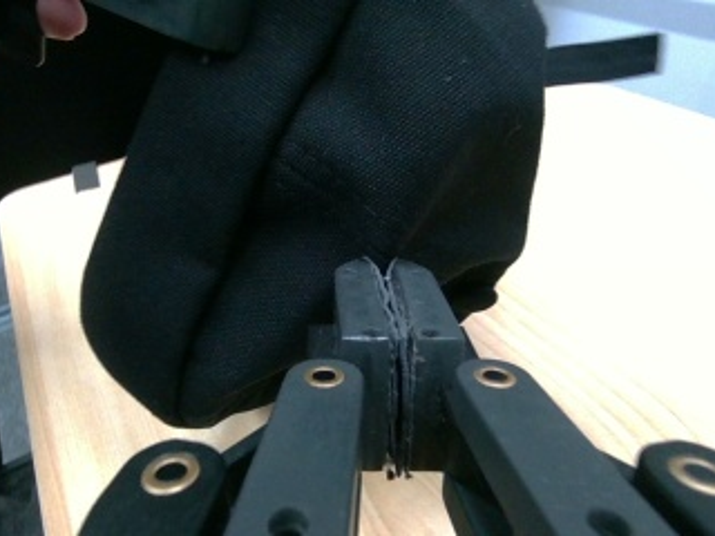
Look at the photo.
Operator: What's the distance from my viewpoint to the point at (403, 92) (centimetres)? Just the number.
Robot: 11.1
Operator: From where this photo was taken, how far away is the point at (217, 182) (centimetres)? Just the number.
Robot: 11.5
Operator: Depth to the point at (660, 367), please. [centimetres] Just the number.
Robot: 25.2
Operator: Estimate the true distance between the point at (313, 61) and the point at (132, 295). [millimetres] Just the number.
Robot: 77
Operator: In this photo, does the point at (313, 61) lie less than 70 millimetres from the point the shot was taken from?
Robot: no
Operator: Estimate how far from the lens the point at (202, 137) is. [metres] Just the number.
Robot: 0.114
